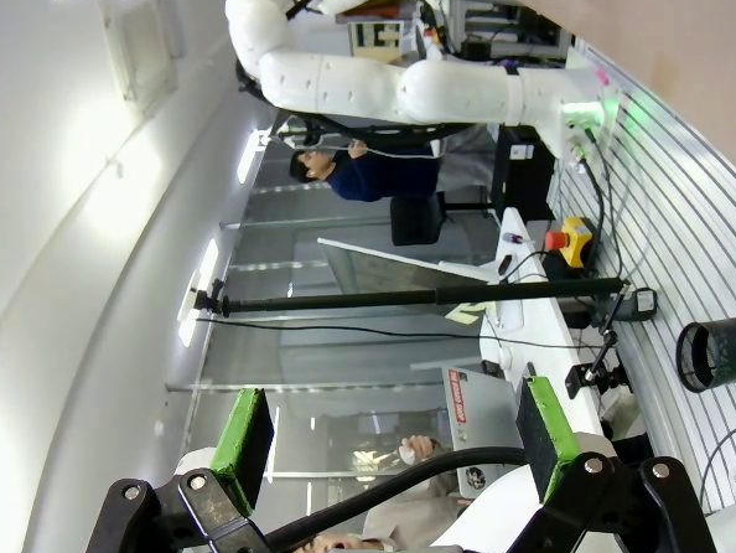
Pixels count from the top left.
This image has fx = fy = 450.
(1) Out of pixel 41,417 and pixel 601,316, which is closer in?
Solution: Pixel 601,316.
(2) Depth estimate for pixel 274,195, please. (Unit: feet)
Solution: Approx. 14.4 ft.
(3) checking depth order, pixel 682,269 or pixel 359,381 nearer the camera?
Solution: Pixel 682,269.
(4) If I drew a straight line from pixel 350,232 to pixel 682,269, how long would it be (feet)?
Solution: Approx. 12.1 ft.
